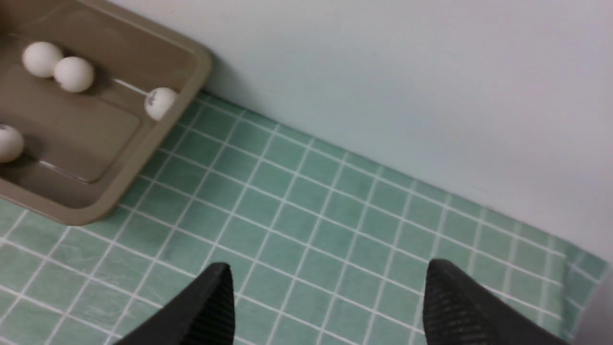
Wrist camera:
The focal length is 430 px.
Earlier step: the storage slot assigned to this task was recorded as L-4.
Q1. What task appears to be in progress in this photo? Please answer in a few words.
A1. Apparently moving small white rounded objects

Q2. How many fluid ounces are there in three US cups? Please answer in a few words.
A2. 24 US fluid ounces

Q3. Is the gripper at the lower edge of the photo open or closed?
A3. Open

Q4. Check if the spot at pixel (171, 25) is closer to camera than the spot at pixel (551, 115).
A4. no

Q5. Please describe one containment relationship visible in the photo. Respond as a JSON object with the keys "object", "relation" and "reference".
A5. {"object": "white rounded objects", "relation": "in", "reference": "brown tray"}

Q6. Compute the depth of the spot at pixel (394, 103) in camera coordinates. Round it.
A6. 0.46 metres

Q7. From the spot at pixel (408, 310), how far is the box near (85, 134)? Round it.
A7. 0.42 metres

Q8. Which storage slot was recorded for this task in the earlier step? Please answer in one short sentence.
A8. The recorded storage slot was L-4.

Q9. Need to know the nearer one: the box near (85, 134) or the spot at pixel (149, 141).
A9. the spot at pixel (149, 141)

